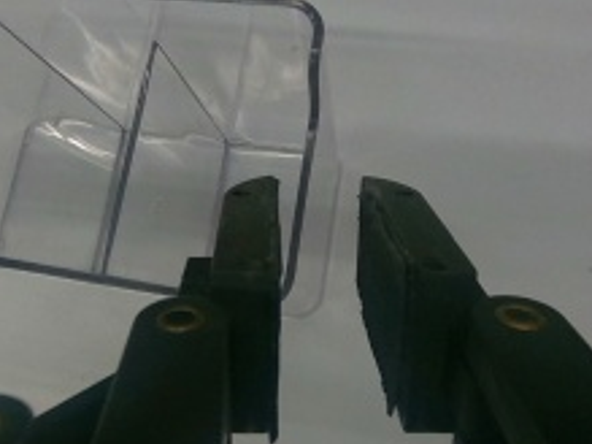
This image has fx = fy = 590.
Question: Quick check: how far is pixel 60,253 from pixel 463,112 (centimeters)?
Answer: Best guess: 16.1 cm.

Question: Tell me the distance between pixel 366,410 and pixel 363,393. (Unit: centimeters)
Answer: Straight line: 0.5 cm.

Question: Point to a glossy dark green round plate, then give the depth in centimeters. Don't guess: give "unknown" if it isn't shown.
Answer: unknown

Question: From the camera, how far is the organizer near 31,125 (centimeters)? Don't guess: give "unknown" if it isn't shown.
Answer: The camera is 23.7 cm from the organizer near 31,125.

